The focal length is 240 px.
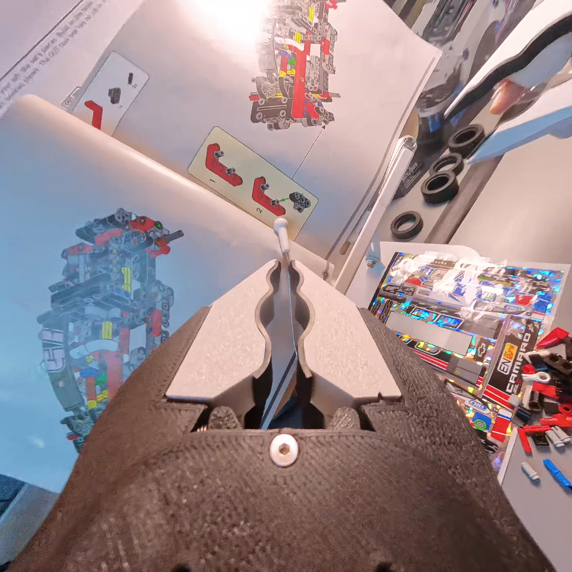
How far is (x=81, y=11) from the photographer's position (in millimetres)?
156

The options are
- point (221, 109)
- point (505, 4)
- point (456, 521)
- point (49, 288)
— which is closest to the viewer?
point (456, 521)

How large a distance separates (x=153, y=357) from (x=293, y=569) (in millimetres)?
60

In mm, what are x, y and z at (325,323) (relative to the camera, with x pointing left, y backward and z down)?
(-15, -89, 14)

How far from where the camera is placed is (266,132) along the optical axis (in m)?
0.166

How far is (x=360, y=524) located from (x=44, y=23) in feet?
0.943

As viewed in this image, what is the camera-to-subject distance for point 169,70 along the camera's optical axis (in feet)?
0.501

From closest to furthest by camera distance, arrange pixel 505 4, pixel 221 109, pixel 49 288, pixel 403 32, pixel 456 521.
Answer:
pixel 456 521
pixel 49 288
pixel 221 109
pixel 403 32
pixel 505 4

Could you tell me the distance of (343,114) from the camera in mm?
180

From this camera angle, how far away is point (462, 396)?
0.729 ft

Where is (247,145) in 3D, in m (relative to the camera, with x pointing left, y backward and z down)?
(0.026, -0.163, -0.095)

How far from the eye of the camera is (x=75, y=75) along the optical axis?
15.2 centimetres

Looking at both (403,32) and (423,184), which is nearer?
(403,32)

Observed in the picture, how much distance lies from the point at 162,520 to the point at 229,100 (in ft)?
0.669

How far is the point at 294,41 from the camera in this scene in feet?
0.575

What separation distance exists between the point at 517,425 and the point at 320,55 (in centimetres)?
32.8

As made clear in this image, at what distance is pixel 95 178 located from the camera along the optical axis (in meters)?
0.126

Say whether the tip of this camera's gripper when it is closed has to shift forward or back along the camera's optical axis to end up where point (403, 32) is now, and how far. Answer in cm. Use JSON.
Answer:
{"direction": "forward", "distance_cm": 5.8}

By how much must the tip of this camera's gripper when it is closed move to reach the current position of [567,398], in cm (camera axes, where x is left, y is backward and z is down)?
(-20.8, -2.4, 9.7)

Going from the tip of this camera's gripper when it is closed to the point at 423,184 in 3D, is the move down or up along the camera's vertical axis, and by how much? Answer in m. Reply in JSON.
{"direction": "up", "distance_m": 0.135}

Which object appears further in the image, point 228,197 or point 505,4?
point 505,4

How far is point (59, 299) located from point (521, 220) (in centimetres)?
41.5

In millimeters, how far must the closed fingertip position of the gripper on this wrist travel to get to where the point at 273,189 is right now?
56

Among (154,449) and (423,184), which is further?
(423,184)

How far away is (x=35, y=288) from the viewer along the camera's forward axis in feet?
0.418

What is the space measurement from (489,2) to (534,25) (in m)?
0.252

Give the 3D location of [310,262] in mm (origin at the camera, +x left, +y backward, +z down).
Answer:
(-17, -164, -16)
